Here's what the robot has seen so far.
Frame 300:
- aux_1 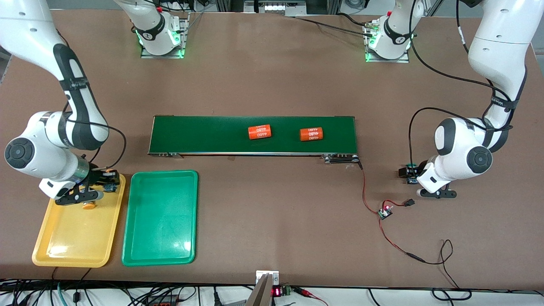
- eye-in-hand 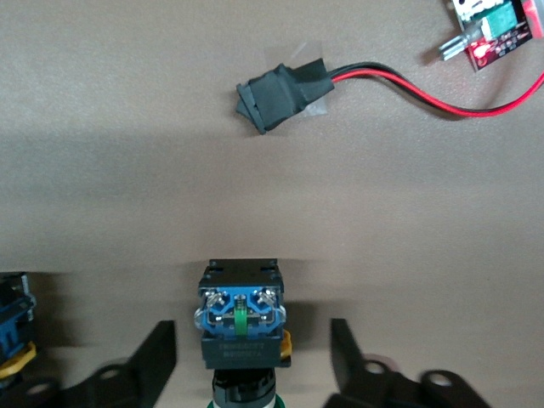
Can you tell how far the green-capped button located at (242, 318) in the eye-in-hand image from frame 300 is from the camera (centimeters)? 13.4 centimetres.
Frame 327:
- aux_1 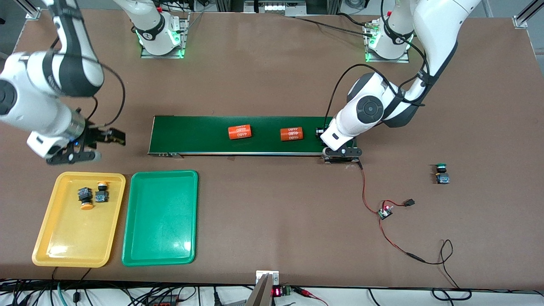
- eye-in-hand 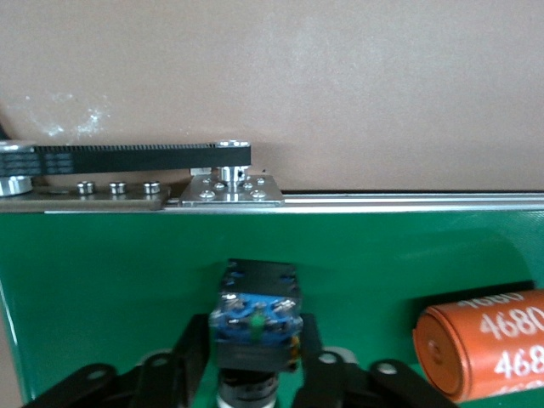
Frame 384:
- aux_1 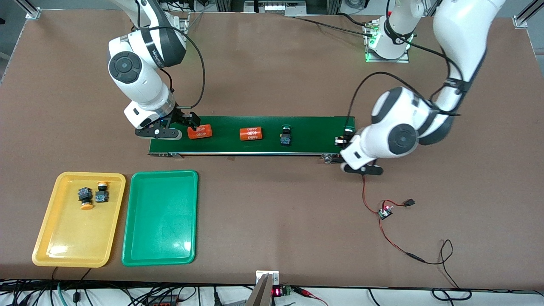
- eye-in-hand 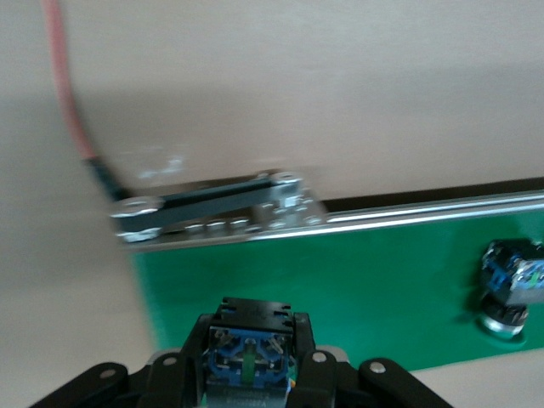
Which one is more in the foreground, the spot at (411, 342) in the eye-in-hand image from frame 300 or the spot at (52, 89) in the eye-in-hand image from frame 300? The spot at (52, 89) in the eye-in-hand image from frame 300.
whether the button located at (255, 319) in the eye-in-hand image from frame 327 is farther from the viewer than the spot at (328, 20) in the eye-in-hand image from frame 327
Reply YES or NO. NO.
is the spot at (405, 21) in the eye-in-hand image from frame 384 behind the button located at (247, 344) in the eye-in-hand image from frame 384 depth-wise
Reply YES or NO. YES.
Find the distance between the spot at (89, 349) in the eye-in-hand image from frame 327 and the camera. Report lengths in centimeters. 16.3 centimetres.
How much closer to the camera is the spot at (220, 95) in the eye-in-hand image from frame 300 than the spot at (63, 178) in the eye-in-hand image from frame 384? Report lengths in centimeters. 11.0 centimetres.
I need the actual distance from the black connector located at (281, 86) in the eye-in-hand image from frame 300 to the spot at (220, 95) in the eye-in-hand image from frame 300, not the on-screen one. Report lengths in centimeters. 2.7 centimetres.
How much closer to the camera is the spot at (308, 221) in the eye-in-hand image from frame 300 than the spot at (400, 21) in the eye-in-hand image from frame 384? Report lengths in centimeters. 8.5 centimetres.
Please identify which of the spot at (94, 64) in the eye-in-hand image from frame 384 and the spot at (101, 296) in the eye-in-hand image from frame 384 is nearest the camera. The spot at (94, 64) in the eye-in-hand image from frame 384.
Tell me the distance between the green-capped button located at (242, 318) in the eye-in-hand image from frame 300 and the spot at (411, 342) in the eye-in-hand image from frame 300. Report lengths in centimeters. 9.5 centimetres.
